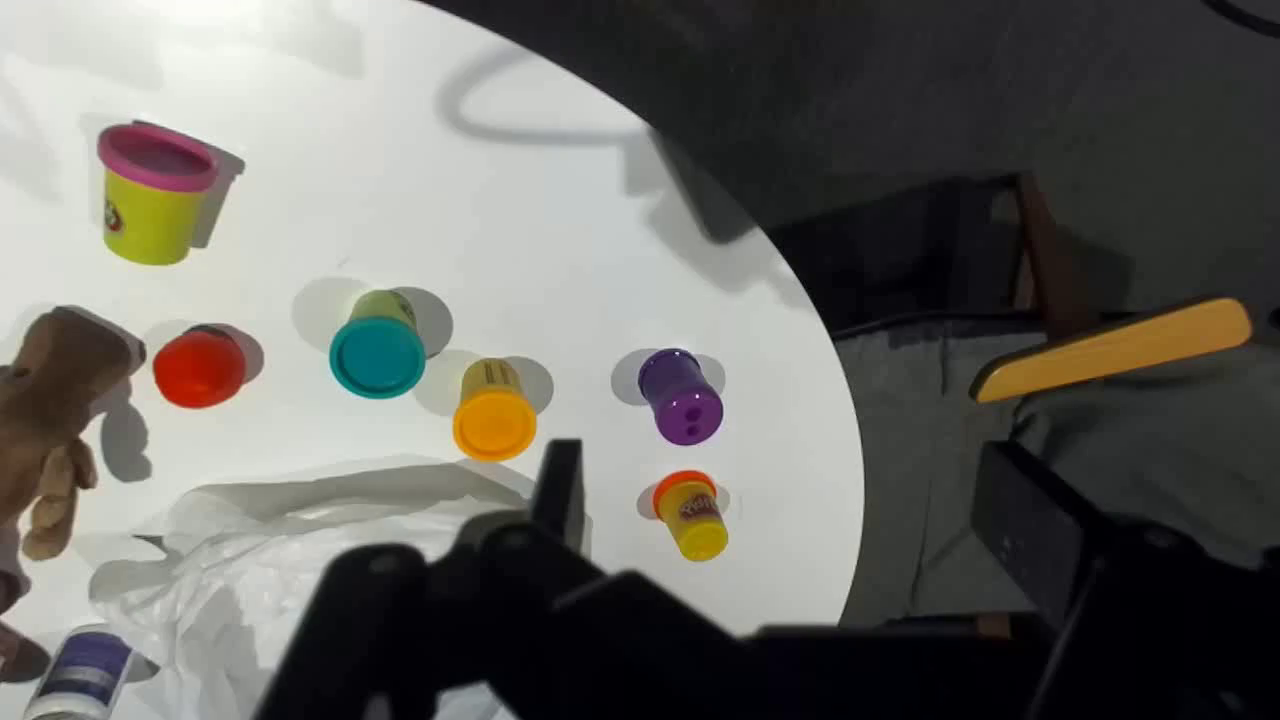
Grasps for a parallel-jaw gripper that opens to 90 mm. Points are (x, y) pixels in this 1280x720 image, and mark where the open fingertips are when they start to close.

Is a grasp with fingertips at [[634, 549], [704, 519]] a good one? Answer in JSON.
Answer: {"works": false, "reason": "finger_hits_object"}

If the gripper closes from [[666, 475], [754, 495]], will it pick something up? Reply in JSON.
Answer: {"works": false, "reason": "slips"}

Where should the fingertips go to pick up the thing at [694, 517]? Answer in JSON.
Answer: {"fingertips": [[657, 531], [728, 500]]}

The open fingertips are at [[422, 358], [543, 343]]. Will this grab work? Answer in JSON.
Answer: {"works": false, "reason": "slips"}

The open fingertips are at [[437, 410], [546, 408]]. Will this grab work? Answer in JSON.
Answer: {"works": true}

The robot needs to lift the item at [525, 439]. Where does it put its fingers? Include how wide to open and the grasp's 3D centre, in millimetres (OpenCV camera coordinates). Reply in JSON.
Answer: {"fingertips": [[435, 407], [547, 394]], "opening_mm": 71, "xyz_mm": [-98, 23, 475]}

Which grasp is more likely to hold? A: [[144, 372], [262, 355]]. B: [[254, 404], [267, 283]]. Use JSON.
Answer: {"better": "A", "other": "slips"}

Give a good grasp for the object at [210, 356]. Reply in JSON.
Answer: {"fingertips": [[202, 418], [206, 296]]}

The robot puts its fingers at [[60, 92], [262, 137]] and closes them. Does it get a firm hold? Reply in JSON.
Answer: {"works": false, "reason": "slips"}

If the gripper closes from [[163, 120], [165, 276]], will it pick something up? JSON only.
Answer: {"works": true}

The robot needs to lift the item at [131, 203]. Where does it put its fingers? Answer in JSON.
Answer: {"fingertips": [[67, 128], [223, 246]]}

